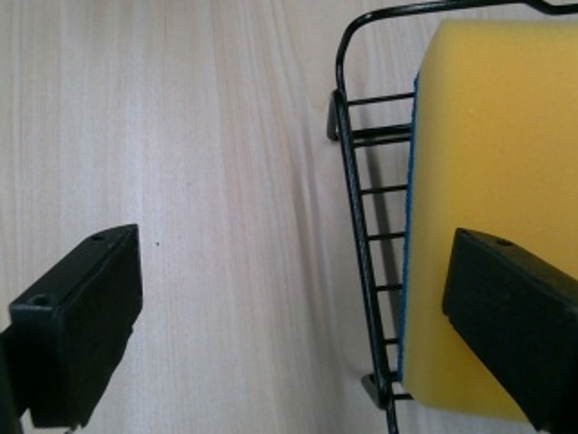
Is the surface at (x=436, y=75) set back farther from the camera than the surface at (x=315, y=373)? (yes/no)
No.
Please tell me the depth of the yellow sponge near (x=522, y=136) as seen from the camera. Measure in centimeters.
About 12.3 cm.
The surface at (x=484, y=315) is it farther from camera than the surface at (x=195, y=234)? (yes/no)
No.
